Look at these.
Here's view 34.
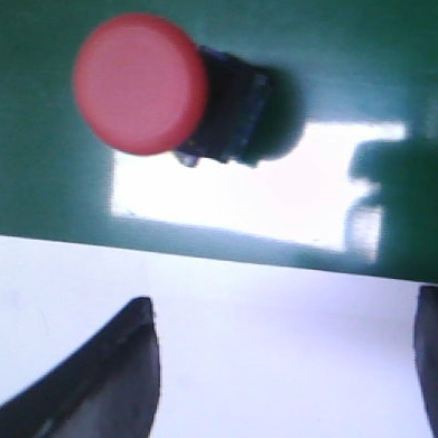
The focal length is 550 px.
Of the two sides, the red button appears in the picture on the left.
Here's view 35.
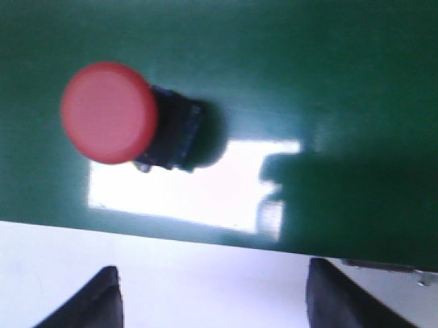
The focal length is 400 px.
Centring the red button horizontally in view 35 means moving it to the right.
